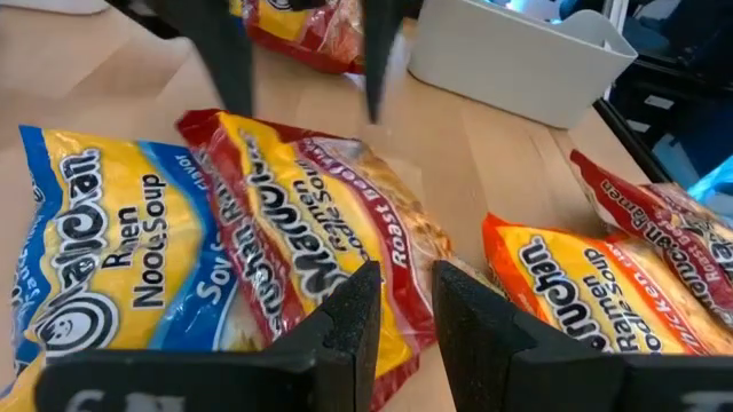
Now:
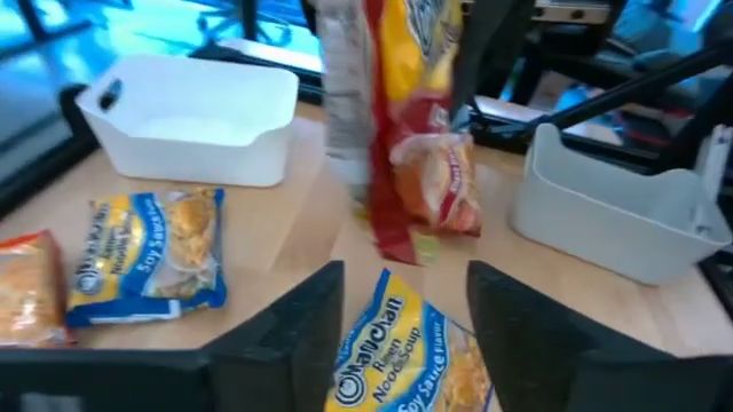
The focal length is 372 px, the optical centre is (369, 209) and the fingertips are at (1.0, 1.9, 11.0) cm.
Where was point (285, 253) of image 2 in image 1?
[95, 80]
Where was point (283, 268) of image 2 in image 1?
[89, 94]
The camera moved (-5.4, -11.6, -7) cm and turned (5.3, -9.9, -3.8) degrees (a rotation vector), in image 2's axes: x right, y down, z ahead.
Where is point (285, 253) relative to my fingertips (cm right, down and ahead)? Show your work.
In image 1: (95, 80)
Lens distortion: small
Without the rotation = (95, 80) rotated by (-5.3, 9.9, 3.8) degrees = (196, 114)
Shift in y = 114 − 253 = -139 px
Pixels from centre = 114 − 209 = -95 px
Depth = (focal length × move down − pixels from centre × move ahead) ÷ shift = (372 × (-11.6) − (-95) × (-7)) ÷ (-139) = (-4315.2 − 665) ÷ (-139) = -4980.2 ÷ (-139) = 35.8 cm
Right of the camera = (x − centre x) × depth ÷ focal length = (285 − 369) × 35.8 ÷ 372 = -8.1 cm
Down from the camera = (y − centre y) × depth ÷ focal length = (253 − 209) × 35.8 ÷ 372 = 4.2 cm
From the fingertips = (right, down, depth) − fingertips = (-8.1, 4.2, 35.8) − (1.0, 1.9, 11.0) = (-9.1, 2.3, 24.8) cm
Between the fingers? no
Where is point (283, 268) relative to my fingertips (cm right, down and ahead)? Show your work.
In image 1: (89, 94)
Lens distortion: small
Without the rotation = (89, 94) rotated by (-5.3, 9.9, 3.8) degrees = (190, 126)
Shift in y = 126 − 268 = -142 px
Pixels from centre = 126 − 209 = -83 px
Depth = (focal length × move down − pixels from centre × move ahead) ÷ shift = (372 × (-11.6) − (-83) × (-7)) ÷ (-142) = (-4315.2 − 581) ÷ (-142) = -4896.2 ÷ (-142) = 34.5 cm
Right of the camera = (x − centre x) × depth ÷ focal length = (283 − 369) × 34.5 ÷ 372 = -8.0 cm
Down from the camera = (y − centre y) × depth ÷ focal length = (268 − 209) × 34.5 ÷ 372 = 5.5 cm
From the fingertips = (right, down, depth) − fingertips = (-8.0, 5.5, 34.5) − (1.0, 1.9, 11.0) = (-9.0, 3.6, 23.5) cm
Between the fingers? no
